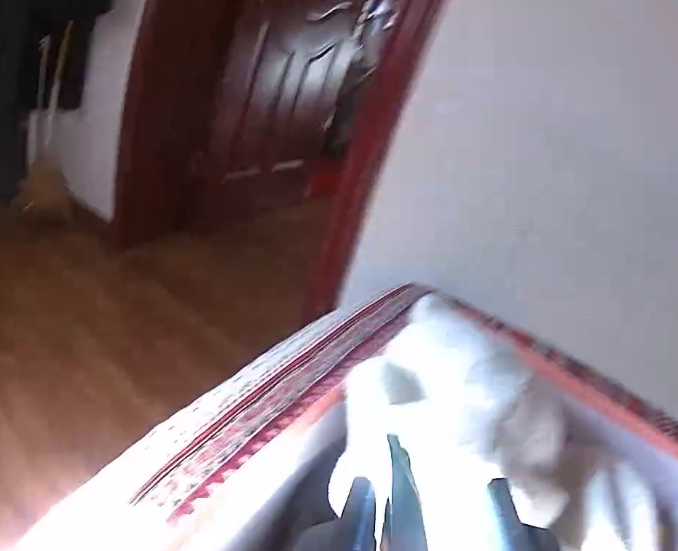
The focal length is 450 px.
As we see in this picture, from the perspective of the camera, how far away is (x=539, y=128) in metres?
0.655

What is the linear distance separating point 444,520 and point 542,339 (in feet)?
2.063

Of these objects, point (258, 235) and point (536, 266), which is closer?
point (536, 266)

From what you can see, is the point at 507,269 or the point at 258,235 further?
the point at 258,235

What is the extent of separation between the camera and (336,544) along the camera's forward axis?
0.079 metres

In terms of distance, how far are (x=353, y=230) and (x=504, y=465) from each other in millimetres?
696

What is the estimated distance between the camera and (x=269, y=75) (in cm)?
153.8

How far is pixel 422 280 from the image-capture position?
0.845 m

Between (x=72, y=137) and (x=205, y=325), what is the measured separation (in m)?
0.968

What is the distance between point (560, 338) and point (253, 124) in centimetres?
133.2

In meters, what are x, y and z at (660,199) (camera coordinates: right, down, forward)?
(0.487, -0.148, 0.571)

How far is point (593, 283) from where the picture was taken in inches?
26.24

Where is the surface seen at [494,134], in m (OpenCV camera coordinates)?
(0.245, -0.246, 0.700)

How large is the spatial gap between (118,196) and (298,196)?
3.151ft

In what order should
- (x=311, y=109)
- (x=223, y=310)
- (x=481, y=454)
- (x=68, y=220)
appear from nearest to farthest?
(x=481, y=454), (x=223, y=310), (x=68, y=220), (x=311, y=109)

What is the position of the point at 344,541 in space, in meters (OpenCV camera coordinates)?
(0.000, 0.053, 0.080)

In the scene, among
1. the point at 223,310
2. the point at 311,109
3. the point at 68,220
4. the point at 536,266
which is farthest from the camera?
the point at 311,109

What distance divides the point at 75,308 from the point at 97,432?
449 mm

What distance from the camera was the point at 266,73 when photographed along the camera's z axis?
1526 millimetres

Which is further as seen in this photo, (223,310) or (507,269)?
(223,310)

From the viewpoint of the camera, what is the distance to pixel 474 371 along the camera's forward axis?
0.264m

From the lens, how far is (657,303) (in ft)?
1.993

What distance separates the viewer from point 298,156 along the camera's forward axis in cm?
196.4
